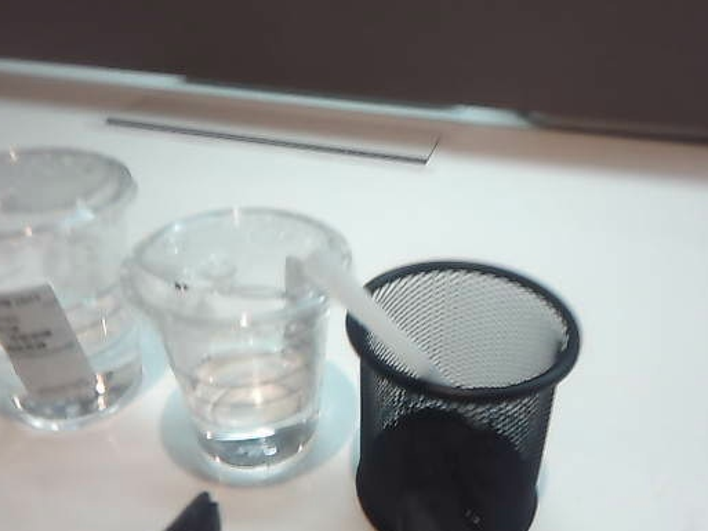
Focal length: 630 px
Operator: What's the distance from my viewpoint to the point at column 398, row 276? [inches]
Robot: approximately 10.8 inches
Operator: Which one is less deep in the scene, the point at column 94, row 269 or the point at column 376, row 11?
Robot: the point at column 94, row 269
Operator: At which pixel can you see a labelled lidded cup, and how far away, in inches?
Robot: column 33, row 291, 10.8 inches
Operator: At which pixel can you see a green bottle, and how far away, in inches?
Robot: no green bottle visible
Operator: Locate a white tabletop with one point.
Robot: column 694, row 360
